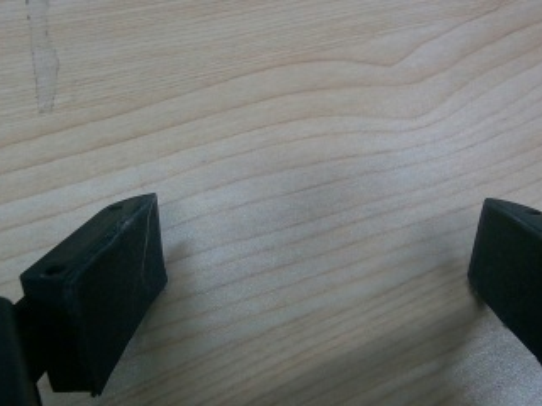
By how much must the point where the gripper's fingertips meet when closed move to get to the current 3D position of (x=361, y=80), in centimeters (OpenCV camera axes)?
(1.9, -5.1, 1.7)

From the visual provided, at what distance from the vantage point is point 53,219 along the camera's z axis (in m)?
0.110

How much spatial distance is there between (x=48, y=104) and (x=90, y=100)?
0.014 metres

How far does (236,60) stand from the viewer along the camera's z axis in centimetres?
13.6

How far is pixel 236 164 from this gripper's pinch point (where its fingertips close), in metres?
0.031

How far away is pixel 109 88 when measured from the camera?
13.1cm

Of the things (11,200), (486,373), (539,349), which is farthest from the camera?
(11,200)

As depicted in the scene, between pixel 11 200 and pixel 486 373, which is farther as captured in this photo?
pixel 11 200

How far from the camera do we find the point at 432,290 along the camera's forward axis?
0.320 feet

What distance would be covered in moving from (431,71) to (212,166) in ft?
0.283

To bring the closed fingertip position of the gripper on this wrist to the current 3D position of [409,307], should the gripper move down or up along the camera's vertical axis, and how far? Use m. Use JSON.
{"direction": "down", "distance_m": 0.020}

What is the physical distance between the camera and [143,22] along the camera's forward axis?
14.6 cm

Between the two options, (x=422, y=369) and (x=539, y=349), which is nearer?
(x=539, y=349)

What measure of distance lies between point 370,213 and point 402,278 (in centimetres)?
2.0

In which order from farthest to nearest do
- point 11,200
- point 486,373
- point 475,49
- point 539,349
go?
point 475,49 > point 11,200 > point 486,373 > point 539,349

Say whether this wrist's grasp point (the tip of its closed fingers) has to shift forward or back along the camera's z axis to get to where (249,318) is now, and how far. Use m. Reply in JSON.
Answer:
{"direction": "back", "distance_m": 0.017}

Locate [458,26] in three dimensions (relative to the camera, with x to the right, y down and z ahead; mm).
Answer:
(74, -70, 142)

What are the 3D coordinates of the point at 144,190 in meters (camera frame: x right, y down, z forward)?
(-0.038, -0.004, 0.113)

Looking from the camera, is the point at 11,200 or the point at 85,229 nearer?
the point at 85,229

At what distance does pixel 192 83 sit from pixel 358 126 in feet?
0.197

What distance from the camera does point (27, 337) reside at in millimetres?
60

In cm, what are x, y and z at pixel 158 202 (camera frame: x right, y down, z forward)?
(-3.3, 0.0, 11.0)

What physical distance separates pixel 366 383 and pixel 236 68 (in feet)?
0.360

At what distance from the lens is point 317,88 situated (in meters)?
0.129

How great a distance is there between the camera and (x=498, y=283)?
0.076 meters

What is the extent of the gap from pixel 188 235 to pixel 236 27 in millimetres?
87

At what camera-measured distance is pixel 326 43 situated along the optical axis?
13.9cm
